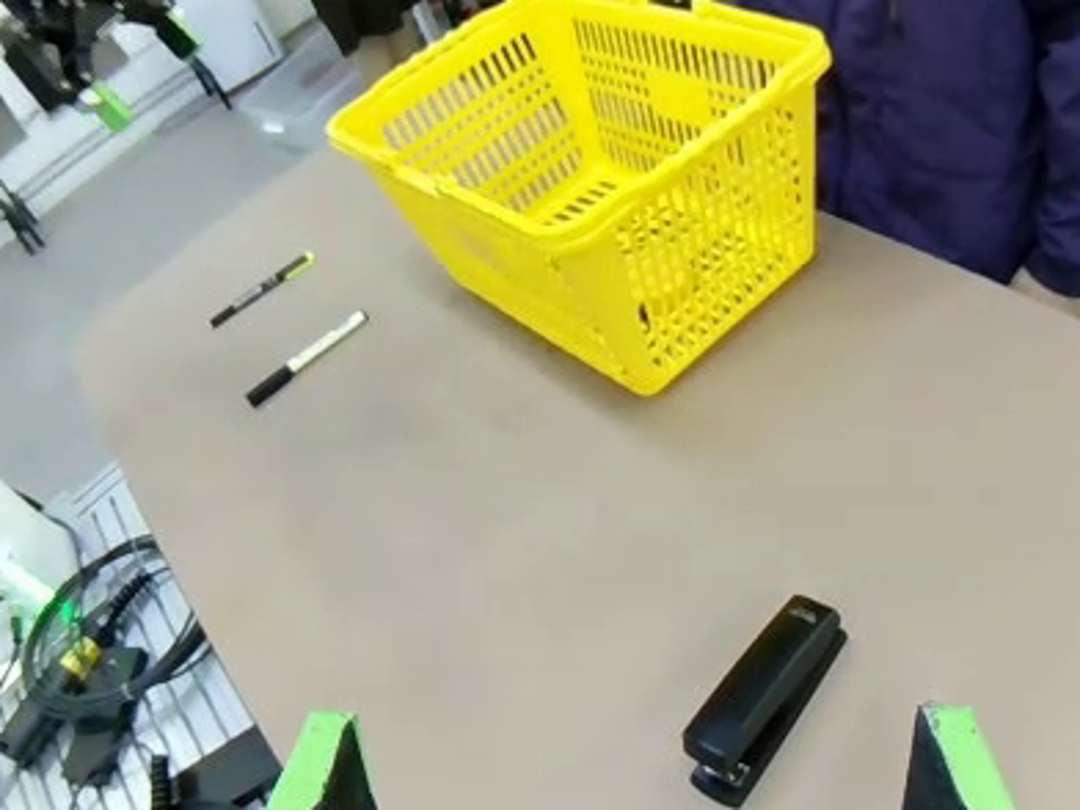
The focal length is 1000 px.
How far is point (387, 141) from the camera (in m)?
0.821
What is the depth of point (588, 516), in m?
0.675
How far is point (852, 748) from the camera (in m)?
0.512
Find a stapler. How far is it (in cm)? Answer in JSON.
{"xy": [764, 701], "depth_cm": 50.3}
